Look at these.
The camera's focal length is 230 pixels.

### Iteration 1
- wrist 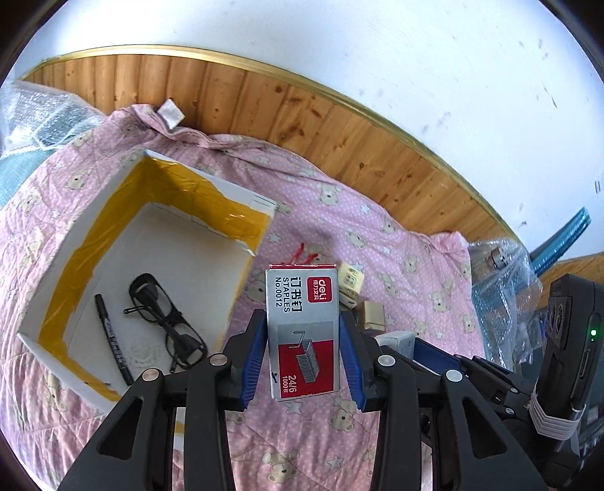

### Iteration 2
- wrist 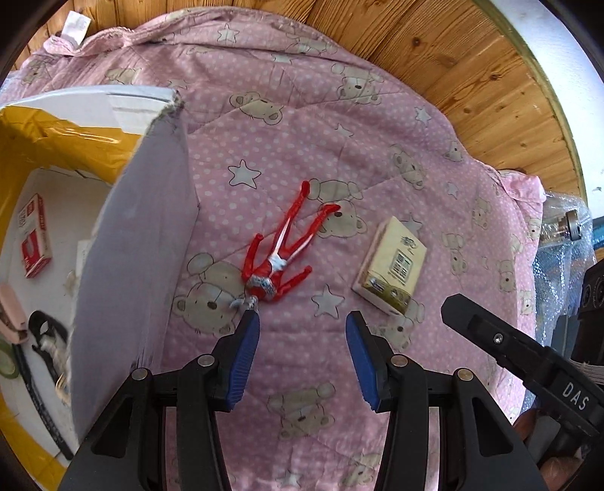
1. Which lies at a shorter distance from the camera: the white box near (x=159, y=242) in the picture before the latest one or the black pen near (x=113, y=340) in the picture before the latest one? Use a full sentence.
Checking the white box near (x=159, y=242) in the picture before the latest one against the black pen near (x=113, y=340) in the picture before the latest one, the one with less depth is the black pen.
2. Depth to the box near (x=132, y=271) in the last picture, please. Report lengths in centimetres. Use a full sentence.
The z-distance from the camera to the box near (x=132, y=271) in the last picture is 6.6 cm.
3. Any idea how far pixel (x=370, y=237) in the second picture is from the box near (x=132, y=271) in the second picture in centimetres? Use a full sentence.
As the crow flies, pixel (x=370, y=237) in the second picture to the box near (x=132, y=271) in the second picture is 19.1 cm.
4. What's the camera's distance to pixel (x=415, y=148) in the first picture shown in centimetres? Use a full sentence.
From the lens, pixel (x=415, y=148) in the first picture shown is about 42.4 cm away.
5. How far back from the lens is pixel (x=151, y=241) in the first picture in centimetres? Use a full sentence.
The z-distance from the camera to pixel (x=151, y=241) in the first picture is 31.6 cm.
